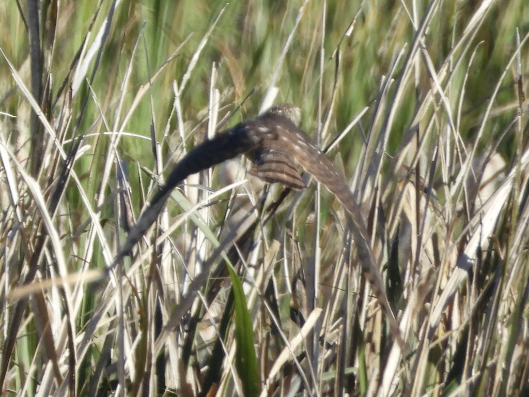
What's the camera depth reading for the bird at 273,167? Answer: Approx. 1.96 meters.
